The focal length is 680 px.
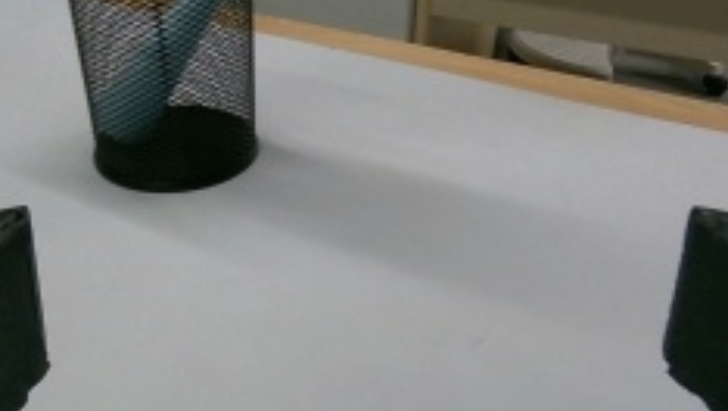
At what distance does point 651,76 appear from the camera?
2030 mm

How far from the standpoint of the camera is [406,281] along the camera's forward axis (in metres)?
0.260

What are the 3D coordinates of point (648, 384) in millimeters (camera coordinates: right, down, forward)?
(88, 56, 223)

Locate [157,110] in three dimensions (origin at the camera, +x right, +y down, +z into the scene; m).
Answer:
(-0.090, -0.041, 0.284)

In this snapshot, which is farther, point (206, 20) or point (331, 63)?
point (331, 63)

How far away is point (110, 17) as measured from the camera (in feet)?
0.859

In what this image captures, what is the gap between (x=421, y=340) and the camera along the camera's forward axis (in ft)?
0.765

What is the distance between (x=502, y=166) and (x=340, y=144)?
8.1 centimetres

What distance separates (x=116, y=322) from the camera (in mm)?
231

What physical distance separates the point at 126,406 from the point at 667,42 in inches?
54.41

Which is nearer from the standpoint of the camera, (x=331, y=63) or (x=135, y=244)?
(x=135, y=244)

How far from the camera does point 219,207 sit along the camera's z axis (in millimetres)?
298

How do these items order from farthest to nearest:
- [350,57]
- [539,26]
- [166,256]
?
[539,26]
[350,57]
[166,256]

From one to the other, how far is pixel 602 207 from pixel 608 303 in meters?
0.068

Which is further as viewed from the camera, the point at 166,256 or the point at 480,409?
the point at 166,256

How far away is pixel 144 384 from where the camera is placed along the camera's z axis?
20.9cm

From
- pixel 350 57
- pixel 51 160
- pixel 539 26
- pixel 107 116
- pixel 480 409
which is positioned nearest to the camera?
pixel 480 409

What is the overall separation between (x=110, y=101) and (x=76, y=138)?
0.075m

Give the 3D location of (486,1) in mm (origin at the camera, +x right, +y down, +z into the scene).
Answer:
(259, -438, 1475)

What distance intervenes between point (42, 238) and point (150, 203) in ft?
0.160

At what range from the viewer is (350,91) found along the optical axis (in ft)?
1.346

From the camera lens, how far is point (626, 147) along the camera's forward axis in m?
0.362

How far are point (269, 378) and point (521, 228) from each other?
0.133 meters
